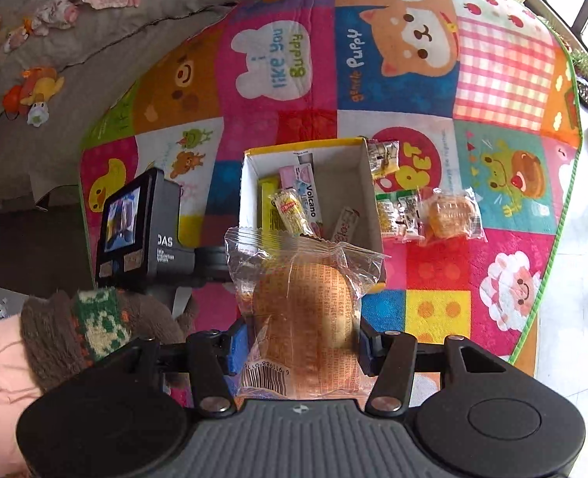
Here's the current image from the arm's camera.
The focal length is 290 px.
1. How far into the scene is the wrapped cake at (450, 216), counting from the camera?
[a] 0.24 meters
[b] 0.35 meters
[c] 0.52 meters
[b] 0.35 meters
2. depth of the round golden pastry at (305, 322)
[a] 0.36 meters
[b] 0.20 meters
[c] 0.07 meters
[d] 0.12 meters
[d] 0.12 meters
3. Depth comparison between the fuzzy brown knitted sleeve at (102, 326) and the surface at (529, 203): which is farther?
[a] the fuzzy brown knitted sleeve at (102, 326)
[b] the surface at (529, 203)
[b] the surface at (529, 203)
4. Could you tell me how far apart the fuzzy brown knitted sleeve at (102, 326) and the wrapped cake at (450, 216) really are?
[a] 0.64 meters
[b] 0.40 meters
[c] 0.25 meters
[b] 0.40 meters
5. Please tell me the depth of the surface at (164, 114) as seen from the camera.
[a] 0.28 meters
[b] 0.48 meters
[c] 0.82 meters
[d] 1.38 meters
[b] 0.48 meters
